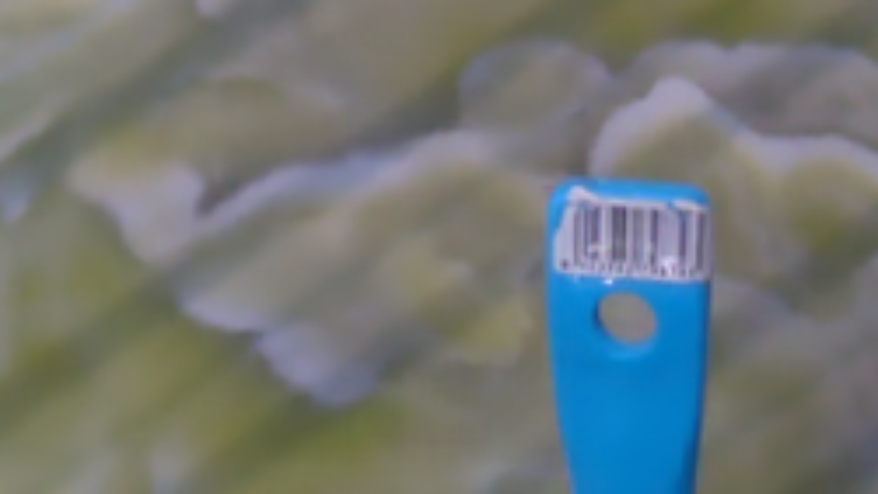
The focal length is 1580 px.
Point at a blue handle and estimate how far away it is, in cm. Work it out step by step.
Pixel: (627, 229)
Edge pixels: (557, 399), (701, 399)
Apparent size = 701 - 557 = 144 px
Real size: about 1.4 cm
Distance = focal length * real size / apparent size = 1580 * 1.4 / 144 = 15.4 cm
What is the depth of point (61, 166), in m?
0.350
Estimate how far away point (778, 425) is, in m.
0.351
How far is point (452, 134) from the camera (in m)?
0.352
